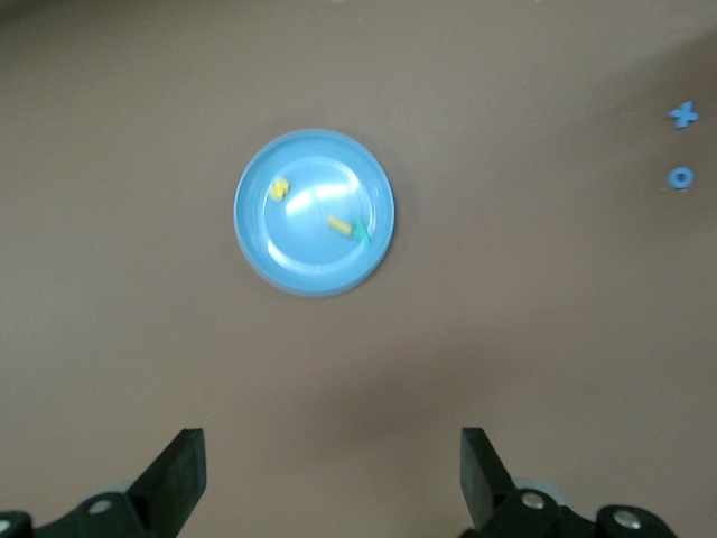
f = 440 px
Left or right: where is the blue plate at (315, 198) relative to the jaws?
left
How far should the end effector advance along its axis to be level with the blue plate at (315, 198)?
about 0.395 m
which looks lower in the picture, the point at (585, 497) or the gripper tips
the point at (585, 497)
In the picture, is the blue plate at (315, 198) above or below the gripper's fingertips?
above
